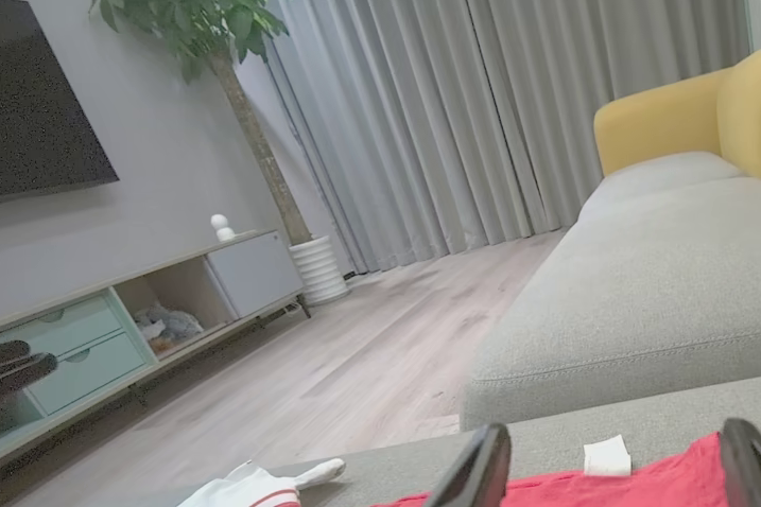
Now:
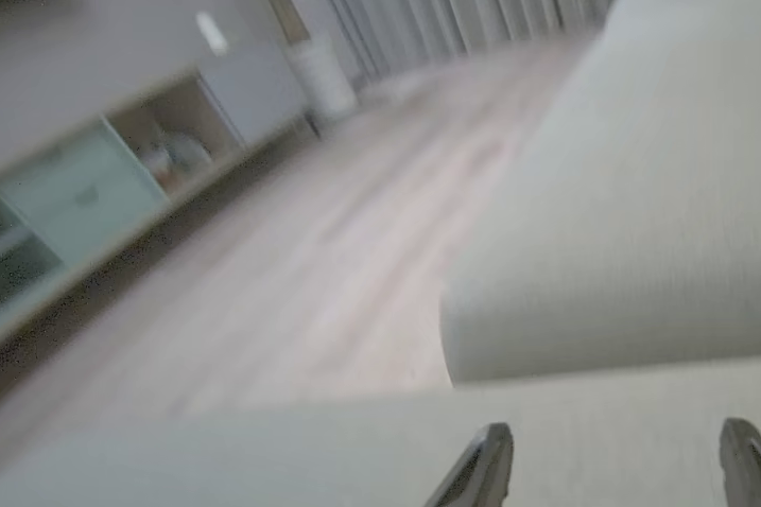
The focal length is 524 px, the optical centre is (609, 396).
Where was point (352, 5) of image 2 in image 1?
[351, 215]
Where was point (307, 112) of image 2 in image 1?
[299, 295]
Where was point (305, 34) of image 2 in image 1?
[306, 235]
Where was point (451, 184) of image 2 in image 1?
[439, 344]
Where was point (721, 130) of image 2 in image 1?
[695, 253]
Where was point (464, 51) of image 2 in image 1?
[447, 253]
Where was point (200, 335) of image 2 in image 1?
[173, 481]
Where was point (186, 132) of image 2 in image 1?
[183, 309]
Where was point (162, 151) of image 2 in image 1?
[158, 323]
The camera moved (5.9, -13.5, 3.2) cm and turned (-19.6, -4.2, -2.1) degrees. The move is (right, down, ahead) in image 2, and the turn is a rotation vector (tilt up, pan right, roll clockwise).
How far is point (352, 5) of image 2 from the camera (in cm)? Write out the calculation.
Same point in image 1: (351, 215)
Lens distortion: too large to triangulate
Estimated depth ≈ 310.5 cm
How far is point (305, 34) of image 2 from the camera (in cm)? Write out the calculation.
Same point in image 1: (306, 235)
Lens distortion: too large to triangulate
Estimated depth ≈ 270.2 cm
